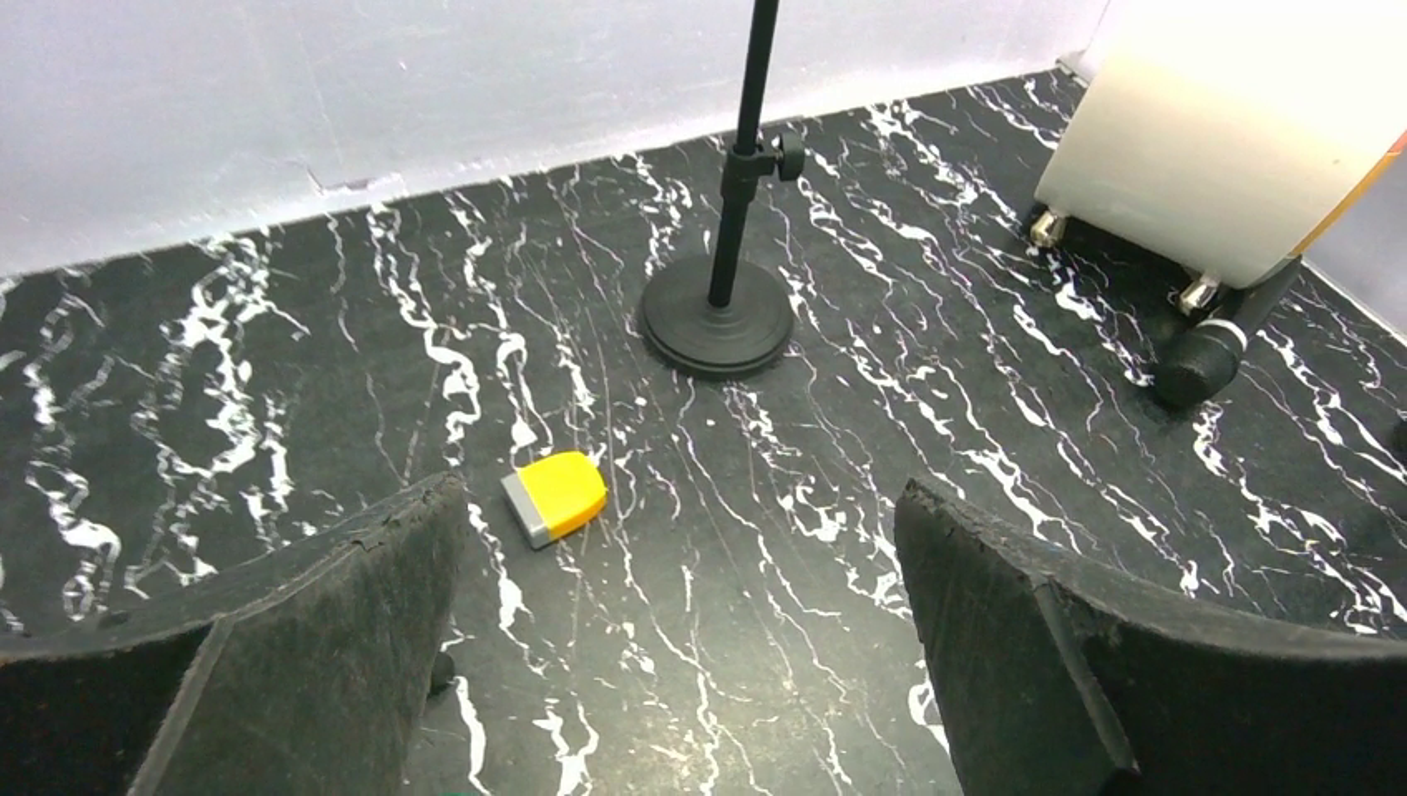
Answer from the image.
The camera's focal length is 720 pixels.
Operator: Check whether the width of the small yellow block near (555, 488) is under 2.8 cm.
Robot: No
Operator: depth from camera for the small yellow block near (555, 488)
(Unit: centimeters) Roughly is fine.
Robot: About 41 cm
